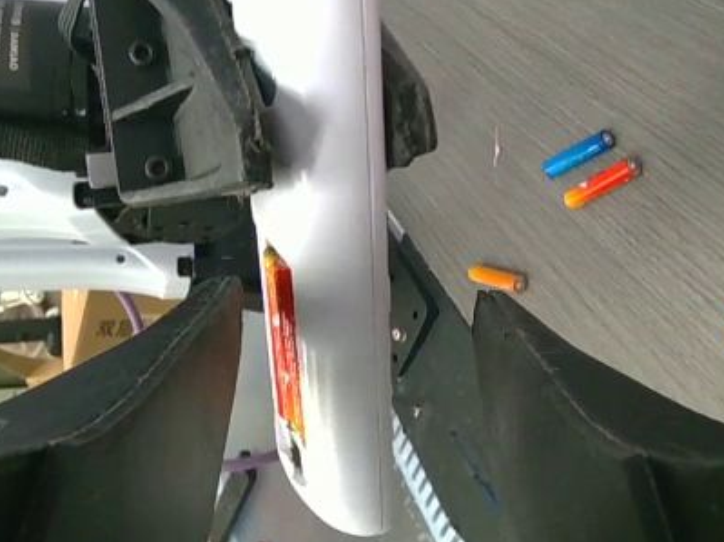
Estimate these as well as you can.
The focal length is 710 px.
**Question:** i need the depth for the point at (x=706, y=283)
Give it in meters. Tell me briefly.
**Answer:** The camera is separated from the point at (x=706, y=283) by 0.296 meters.

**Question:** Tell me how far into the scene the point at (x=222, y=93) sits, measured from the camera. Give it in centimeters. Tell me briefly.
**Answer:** The point at (x=222, y=93) sits 12.1 centimeters from the camera.

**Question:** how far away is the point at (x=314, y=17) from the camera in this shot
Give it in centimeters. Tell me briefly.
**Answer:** The range from the camera to the point at (x=314, y=17) is 11.5 centimeters.

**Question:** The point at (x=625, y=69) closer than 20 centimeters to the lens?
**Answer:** no

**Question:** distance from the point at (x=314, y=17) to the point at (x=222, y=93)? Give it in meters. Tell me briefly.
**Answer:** The real-world distance between the point at (x=314, y=17) and the point at (x=222, y=93) is approximately 0.021 meters.

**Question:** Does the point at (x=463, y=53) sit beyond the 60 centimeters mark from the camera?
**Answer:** no

